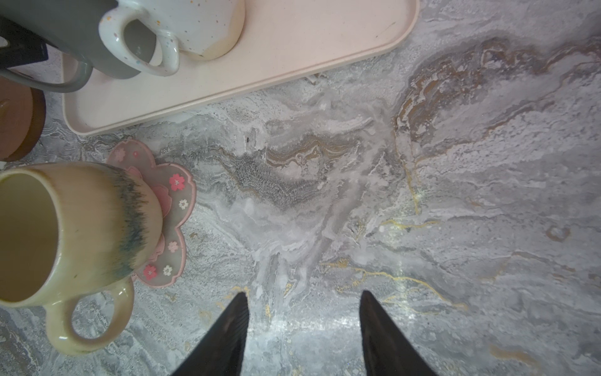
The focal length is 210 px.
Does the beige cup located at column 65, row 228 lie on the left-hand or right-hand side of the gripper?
left
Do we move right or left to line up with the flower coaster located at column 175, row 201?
left
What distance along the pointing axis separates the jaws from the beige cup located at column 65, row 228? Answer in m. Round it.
0.05
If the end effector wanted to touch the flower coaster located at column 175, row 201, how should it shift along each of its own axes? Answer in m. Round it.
0.13 to the left, then 0.03 down, then 0.13 forward
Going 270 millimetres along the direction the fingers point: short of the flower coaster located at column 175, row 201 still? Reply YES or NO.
NO.
